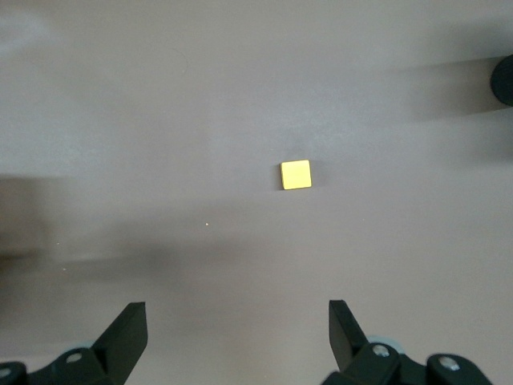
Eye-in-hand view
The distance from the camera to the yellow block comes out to 22.6 in.
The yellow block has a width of 2.0 in.
